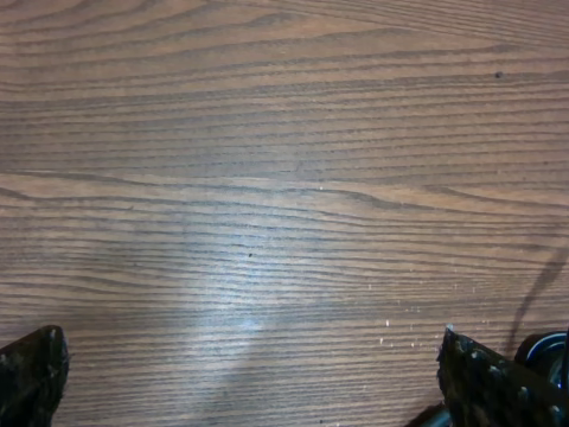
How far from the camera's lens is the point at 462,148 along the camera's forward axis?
10.74 inches

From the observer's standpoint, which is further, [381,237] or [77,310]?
[381,237]

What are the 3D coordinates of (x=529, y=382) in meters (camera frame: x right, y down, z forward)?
(0.043, 0.030, 0.070)

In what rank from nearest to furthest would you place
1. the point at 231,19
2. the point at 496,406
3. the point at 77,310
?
the point at 496,406, the point at 77,310, the point at 231,19

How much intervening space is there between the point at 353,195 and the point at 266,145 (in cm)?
6.2

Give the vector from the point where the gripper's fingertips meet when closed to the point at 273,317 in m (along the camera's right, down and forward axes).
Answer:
(0.001, 0.022, 0.114)

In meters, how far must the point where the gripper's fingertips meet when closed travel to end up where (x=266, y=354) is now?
0.116

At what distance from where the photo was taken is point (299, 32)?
10.17 inches

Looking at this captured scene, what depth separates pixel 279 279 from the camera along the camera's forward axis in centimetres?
21.4

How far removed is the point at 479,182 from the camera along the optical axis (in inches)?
10.63

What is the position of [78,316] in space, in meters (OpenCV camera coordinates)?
(-0.101, 0.050, 0.182)

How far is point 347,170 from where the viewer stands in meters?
0.243

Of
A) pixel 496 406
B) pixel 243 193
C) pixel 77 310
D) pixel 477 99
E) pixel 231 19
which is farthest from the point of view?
pixel 477 99

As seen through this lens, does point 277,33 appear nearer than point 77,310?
No

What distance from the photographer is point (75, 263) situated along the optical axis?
7.35 inches

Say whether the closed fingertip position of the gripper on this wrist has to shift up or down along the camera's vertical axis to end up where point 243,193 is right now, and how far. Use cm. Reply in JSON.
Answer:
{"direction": "up", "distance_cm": 4.5}

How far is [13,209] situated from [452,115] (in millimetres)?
278

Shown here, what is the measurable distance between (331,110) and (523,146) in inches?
5.88

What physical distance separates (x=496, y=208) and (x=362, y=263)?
109mm

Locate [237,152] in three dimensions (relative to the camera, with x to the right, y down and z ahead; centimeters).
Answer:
(-2.8, -3.6, 22.5)

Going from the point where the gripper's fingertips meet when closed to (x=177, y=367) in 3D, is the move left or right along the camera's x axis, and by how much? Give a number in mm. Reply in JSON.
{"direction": "left", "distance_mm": 47}

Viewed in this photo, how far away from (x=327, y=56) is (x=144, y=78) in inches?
4.76

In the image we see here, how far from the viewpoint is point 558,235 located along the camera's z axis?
0.913ft

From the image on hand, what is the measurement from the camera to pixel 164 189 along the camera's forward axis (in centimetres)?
20.8

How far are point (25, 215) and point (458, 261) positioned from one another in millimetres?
250

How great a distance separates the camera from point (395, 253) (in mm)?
239
